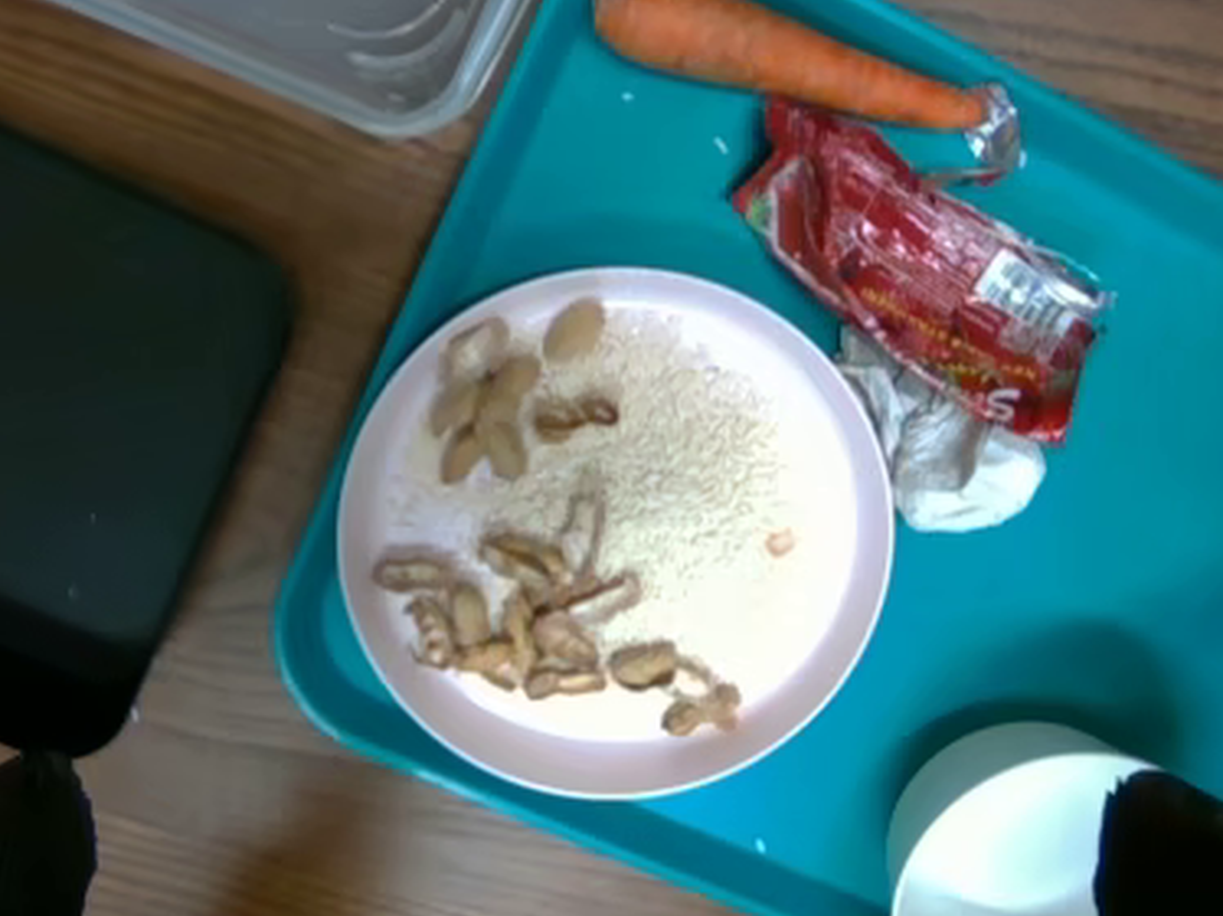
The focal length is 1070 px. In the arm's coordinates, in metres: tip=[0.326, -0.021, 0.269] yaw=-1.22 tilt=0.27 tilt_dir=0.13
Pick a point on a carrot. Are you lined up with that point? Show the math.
Carrot: at (685, 27)
Going straight down, the gripper lands at: (547, 383)
Error right in the image ~ 0.041 m
Error up in the image ~ 0.111 m
Image right, in the arm's axes = (cos(yaw), sin(yaw)) = (cos(-1.22), sin(-1.22)) = (0.344, -0.939)
Image up, in the arm's axes = (-sin(yaw), cos(yaw)) = (0.939, 0.344)
Move = error right * image right + error up * image up = 0.041 * (0.344, -0.939) + 0.111 * (0.939, 0.344) = (0.118, 0.000) m
Target = tip + move = (0.326, -0.021) + (0.118, 0.000) = (0.444, -0.021) m
Distance to move = sqrt(0.118**2 + 0.000**2) = 0.118 m
Lined up (within 0.02 m)? 0.118 >= 0.02, so no
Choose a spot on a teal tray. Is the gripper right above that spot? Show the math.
Teal tray: at (1136, 616)
Going straight down, the gripper lands at: (547, 383)
Error right in the image ~ 0.220 m
Error up in the image ~ -0.087 m
Image right, in the arm's axes = (cos(yaw), sin(yaw)) = (cos(-1.22), sin(-1.22)) = (0.344, -0.939)
Image up, in the arm's axes = (-sin(yaw), cos(yaw)) = (0.939, 0.344)
Move = error right * image right + error up * image up = 0.220 * (0.344, -0.939) + (-0.087) * (0.939, 0.344) = (-0.006, -0.237) m
Target = tip + move = (0.326, -0.021) + (-0.006, -0.237) = (0.320, -0.258) m
Distance to move = sqrt((-0.006)**2 + (-0.237)**2) = 0.237 m
Lined up (within 0.02 m)? 0.237 >= 0.02, so no
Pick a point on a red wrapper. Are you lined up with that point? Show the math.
Red wrapper: at (933, 276)
Going straight down, the gripper lands at: (547, 383)
Error right in the image ~ 0.126 m
Error up in the image ~ 0.038 m
Image right, in the arm's axes = (cos(yaw), sin(yaw)) = (cos(-1.22), sin(-1.22)) = (0.344, -0.939)
Image up, in the arm's axes = (-sin(yaw), cos(yaw)) = (0.939, 0.344)
Move = error right * image right + error up * image up = 0.126 * (0.344, -0.939) + 0.038 * (0.939, 0.344) = (0.079, -0.105) m
Target = tip + move = (0.326, -0.021) + (0.079, -0.105) = (0.405, -0.126) m
Distance to move = sqrt(0.079**2 + (-0.105)**2) = 0.131 m
Lined up (within 0.02 m)? 0.131 >= 0.02, so no
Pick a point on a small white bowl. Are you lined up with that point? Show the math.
Small white bowl: at (999, 812)
Going straight down, the gripper lands at: (547, 383)
Error right in the image ~ 0.171 m
Error up in the image ~ -0.163 m
Image right, in the arm's axes = (cos(yaw), sin(yaw)) = (cos(-1.22), sin(-1.22)) = (0.344, -0.939)
Image up, in the arm's axes = (-sin(yaw), cos(yaw)) = (0.939, 0.344)
Move = error right * image right + error up * image up = 0.171 * (0.344, -0.939) + (-0.163) * (0.939, 0.344) = (-0.094, -0.217) m
Target = tip + move = (0.326, -0.021) + (-0.094, -0.217) = (0.232, -0.238) m
Distance to move = sqrt((-0.094)**2 + (-0.217)**2) = 0.236 m
Lined up (within 0.02 m)? 0.236 >= 0.02, so no
